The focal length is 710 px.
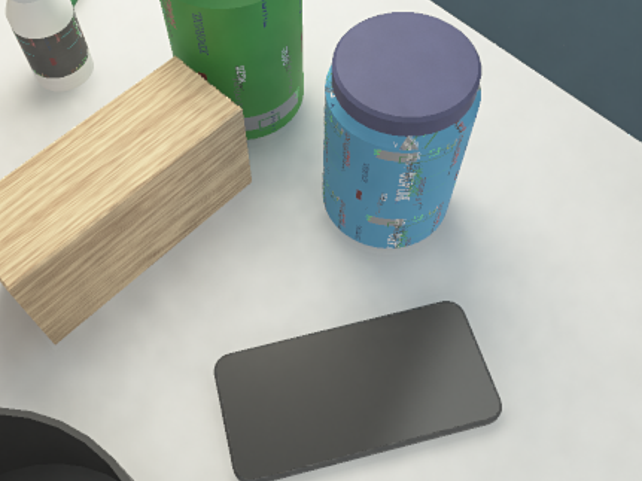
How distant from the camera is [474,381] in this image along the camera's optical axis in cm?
40.9

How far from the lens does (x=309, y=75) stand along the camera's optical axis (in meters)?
0.526

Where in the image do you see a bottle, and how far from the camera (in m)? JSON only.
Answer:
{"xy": [45, 26], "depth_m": 0.461}

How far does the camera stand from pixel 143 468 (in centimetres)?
39.1

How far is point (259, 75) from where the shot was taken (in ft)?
1.429

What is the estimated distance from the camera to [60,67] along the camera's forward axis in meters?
0.496

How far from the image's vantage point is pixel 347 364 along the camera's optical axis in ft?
1.353

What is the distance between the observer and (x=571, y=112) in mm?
511

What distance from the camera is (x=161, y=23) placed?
0.552 meters

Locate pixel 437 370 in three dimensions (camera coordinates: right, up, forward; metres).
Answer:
(0.065, -0.073, 0.412)

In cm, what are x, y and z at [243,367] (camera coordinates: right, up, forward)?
(-4.5, -7.2, 41.0)

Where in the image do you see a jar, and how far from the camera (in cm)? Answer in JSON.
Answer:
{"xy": [396, 125], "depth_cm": 34.6}
